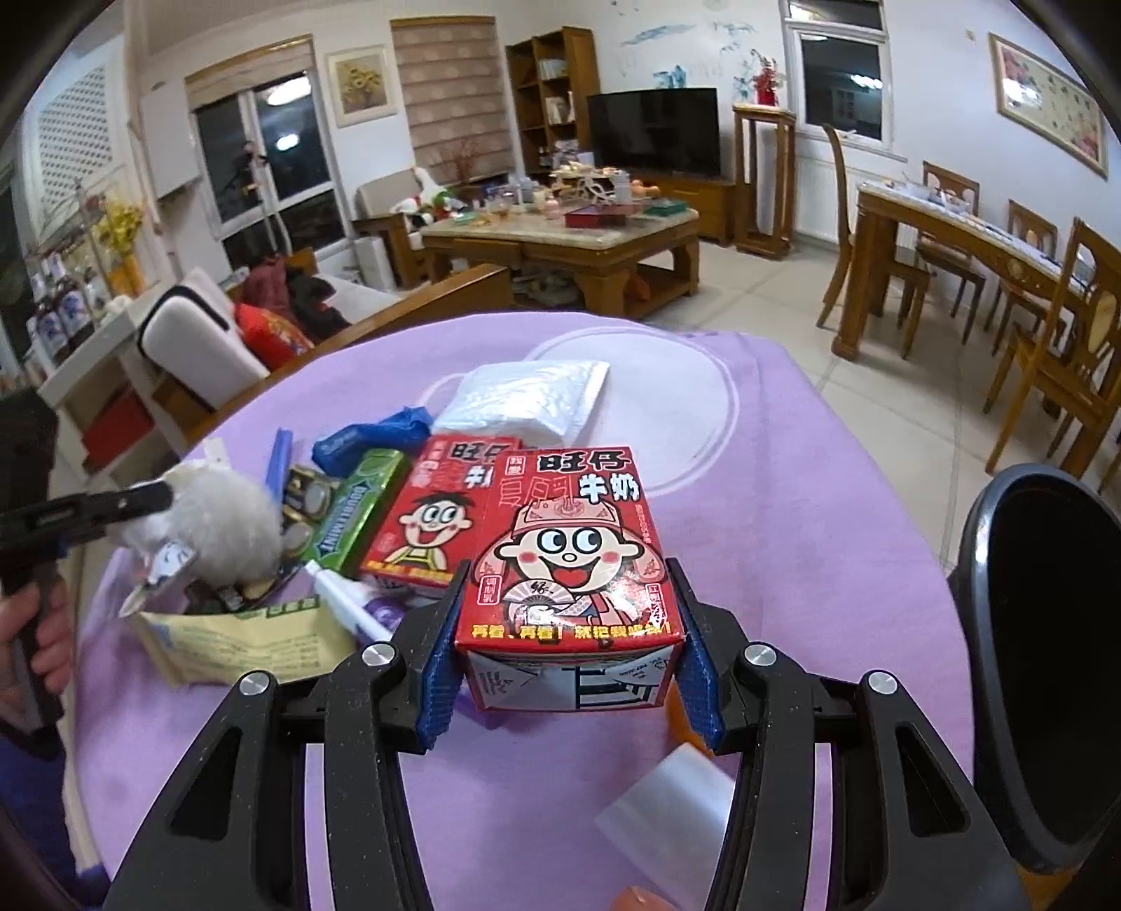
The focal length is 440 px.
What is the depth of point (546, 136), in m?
3.142
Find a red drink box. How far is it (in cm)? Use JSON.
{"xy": [569, 621], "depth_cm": 9.9}
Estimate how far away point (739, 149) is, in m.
2.176
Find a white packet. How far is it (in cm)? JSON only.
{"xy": [543, 403], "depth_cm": 25.3}
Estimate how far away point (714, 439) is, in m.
0.240
